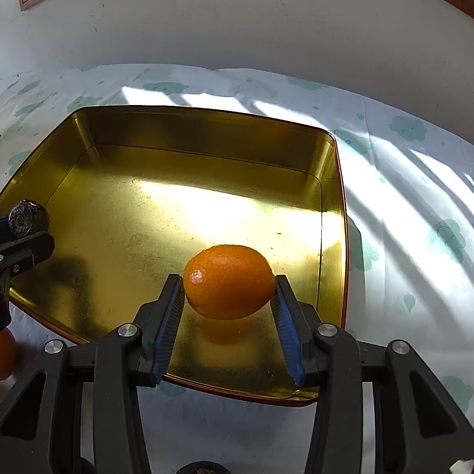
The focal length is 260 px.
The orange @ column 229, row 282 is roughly 38 millimeters across.
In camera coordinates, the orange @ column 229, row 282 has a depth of 98 millimeters.
